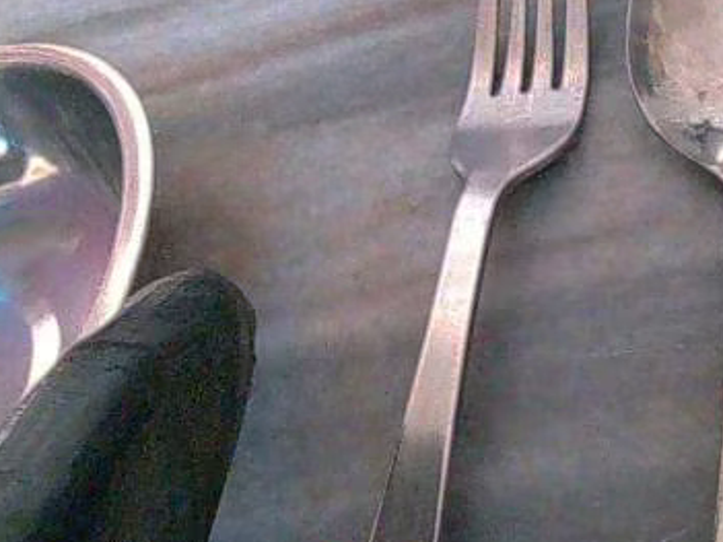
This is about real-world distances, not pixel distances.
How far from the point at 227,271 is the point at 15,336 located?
0.143ft

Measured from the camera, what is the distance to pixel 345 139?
153mm

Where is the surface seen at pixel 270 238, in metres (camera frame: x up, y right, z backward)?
(0.006, -0.015, -0.147)

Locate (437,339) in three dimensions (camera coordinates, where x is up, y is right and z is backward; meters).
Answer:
(-0.009, 0.011, -0.113)

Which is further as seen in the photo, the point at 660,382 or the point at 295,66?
the point at 295,66

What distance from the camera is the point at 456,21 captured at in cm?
15.7

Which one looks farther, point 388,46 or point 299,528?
point 388,46

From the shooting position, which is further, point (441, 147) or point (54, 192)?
point (54, 192)

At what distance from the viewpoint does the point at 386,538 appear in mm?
101

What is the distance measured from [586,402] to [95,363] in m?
0.059

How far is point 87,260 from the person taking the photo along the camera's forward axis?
0.157 m

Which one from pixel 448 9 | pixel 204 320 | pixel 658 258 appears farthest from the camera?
pixel 448 9

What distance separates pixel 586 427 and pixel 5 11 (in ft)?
0.749

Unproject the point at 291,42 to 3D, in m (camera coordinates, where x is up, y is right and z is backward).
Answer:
(0.049, -0.015, -0.178)

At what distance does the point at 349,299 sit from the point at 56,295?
6.0 centimetres

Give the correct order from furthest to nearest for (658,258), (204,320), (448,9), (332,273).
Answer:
(448,9) → (332,273) → (658,258) → (204,320)

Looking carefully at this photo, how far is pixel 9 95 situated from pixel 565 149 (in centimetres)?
10.8

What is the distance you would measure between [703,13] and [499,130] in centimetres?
3.5

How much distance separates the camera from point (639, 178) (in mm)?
118

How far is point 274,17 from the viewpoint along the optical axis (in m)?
0.187

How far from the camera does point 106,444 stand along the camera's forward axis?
0.068 m

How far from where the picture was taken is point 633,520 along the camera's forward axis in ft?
0.302

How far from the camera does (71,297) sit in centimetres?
15.5
